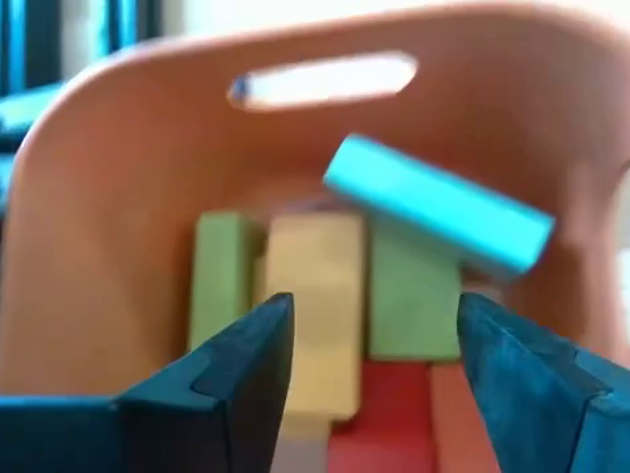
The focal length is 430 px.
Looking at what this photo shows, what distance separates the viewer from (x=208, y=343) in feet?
0.250

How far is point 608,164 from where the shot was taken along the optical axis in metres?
0.098

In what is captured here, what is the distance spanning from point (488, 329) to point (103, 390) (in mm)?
114

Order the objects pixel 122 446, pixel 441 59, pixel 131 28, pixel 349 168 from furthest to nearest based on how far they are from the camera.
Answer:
pixel 131 28 → pixel 349 168 → pixel 441 59 → pixel 122 446

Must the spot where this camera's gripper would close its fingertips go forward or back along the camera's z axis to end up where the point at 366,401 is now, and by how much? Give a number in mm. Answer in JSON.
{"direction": "forward", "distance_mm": 25}

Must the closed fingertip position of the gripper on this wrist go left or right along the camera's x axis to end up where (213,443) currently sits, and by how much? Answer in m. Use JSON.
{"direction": "left", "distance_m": 0.030}

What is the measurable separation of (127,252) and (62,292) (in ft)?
0.090

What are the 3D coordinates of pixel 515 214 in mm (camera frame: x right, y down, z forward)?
(53, -6, 109)

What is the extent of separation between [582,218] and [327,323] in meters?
0.078

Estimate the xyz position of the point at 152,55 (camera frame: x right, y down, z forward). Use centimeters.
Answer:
(-3.9, -4.3, 10.4)

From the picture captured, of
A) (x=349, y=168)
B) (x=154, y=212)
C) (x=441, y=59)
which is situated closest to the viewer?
(x=441, y=59)

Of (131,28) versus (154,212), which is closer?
(154,212)

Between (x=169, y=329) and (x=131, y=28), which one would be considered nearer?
(x=169, y=329)

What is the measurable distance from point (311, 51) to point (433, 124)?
45 mm

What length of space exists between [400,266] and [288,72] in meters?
0.103

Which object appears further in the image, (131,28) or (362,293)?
(131,28)

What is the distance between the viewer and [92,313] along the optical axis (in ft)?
0.413

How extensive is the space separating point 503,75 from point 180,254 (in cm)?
11.7

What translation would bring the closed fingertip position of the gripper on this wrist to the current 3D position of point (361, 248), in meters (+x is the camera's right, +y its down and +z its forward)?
(-0.002, -0.016, 0.027)

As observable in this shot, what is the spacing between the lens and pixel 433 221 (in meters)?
0.115

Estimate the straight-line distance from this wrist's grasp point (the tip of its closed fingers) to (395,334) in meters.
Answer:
0.029

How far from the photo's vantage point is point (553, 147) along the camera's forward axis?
0.113 meters

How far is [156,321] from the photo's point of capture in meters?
0.149

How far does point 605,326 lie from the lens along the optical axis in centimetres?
9.9

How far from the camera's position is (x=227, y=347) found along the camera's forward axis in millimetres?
74

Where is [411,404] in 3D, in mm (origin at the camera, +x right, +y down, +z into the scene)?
(30, 52, 130)

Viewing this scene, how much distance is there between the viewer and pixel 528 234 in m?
0.108
